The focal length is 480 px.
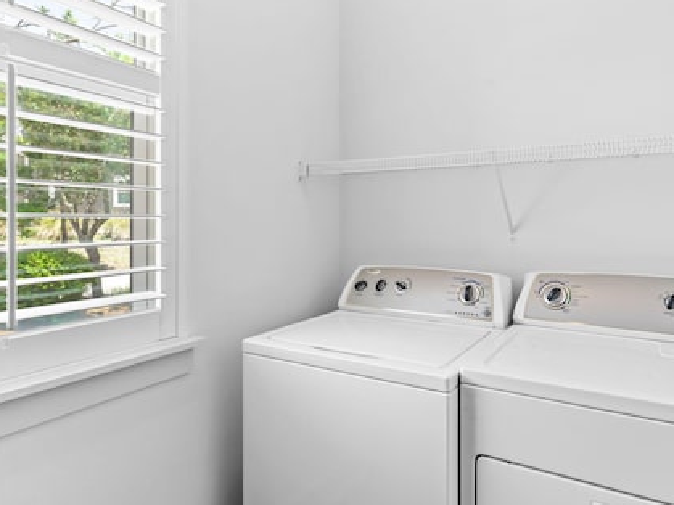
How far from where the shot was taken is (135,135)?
50.3 inches

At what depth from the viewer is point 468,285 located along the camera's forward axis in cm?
161

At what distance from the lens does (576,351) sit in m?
1.23

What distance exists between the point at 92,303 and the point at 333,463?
29.0 inches

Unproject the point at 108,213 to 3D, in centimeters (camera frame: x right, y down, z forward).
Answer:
(-60, -11, 134)

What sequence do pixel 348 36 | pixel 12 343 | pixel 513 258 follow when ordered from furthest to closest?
pixel 348 36
pixel 513 258
pixel 12 343

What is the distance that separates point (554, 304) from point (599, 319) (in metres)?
0.14

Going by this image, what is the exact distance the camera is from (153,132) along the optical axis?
1.39 metres

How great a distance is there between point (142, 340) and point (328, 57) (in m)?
1.35

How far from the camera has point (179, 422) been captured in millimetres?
1489

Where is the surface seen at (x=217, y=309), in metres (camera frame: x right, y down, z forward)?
(-0.36, 0.17, 1.56)

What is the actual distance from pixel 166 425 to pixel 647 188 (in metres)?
1.64

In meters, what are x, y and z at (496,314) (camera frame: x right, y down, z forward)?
(0.52, 0.20, 1.51)

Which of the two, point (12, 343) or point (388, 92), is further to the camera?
point (388, 92)

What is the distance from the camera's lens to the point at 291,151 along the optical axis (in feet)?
5.99

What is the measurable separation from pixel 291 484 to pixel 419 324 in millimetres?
606

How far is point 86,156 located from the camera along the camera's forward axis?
1.21 m

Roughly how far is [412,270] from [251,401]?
0.70 metres

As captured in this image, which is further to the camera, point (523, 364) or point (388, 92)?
point (388, 92)

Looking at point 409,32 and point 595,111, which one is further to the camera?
point 409,32

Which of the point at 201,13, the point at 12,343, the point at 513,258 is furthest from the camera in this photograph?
the point at 513,258

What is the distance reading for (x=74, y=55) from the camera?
1178mm

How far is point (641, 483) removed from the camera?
918mm
